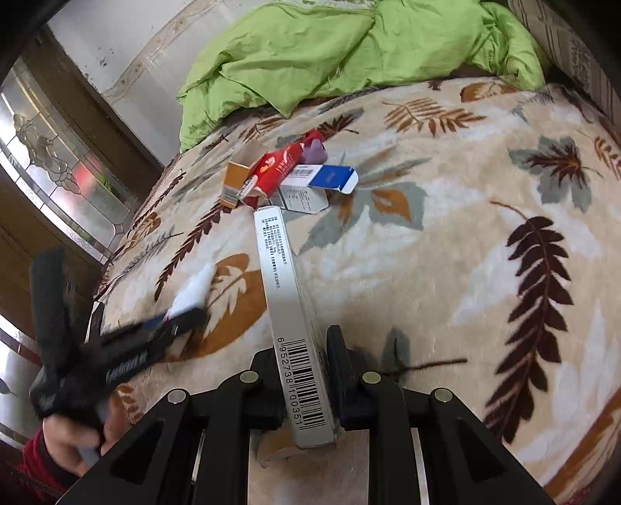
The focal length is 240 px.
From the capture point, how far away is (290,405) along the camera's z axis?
0.243 feet

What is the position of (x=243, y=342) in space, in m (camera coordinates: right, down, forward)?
(-0.051, 0.059, 0.180)

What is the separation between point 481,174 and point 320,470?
0.273 m

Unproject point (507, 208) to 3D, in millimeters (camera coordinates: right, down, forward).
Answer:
(167, -50, 141)

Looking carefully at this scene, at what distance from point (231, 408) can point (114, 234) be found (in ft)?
3.545

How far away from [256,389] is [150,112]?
129.0cm

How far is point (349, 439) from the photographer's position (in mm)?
111

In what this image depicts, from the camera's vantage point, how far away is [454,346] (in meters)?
0.114

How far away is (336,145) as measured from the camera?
0.969 ft

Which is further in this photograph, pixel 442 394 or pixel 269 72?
pixel 269 72

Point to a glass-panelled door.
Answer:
[51, 163]

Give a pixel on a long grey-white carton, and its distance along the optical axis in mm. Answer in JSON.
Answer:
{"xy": [289, 311], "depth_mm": 95}

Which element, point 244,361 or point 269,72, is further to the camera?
point 269,72

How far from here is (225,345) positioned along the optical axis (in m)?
0.184

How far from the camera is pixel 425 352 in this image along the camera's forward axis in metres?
0.121

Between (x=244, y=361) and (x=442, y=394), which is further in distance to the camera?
(x=244, y=361)

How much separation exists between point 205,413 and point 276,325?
1.74 inches

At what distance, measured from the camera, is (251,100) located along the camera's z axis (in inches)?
17.24

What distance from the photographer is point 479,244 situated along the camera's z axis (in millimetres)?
140
